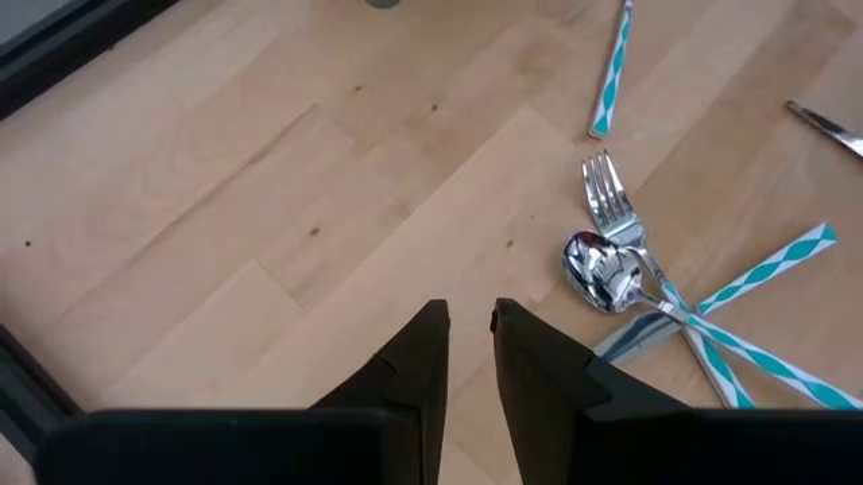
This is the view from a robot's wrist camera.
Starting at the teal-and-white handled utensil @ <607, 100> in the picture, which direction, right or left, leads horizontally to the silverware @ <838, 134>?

right

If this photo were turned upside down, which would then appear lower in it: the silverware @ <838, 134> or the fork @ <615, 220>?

the silverware

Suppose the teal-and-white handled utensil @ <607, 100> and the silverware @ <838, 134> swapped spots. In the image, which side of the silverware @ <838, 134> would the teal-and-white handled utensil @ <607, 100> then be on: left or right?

right

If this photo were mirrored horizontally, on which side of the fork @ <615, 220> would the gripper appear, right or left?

right

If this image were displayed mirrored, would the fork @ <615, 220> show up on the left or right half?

left

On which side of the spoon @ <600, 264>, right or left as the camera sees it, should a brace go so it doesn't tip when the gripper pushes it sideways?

right

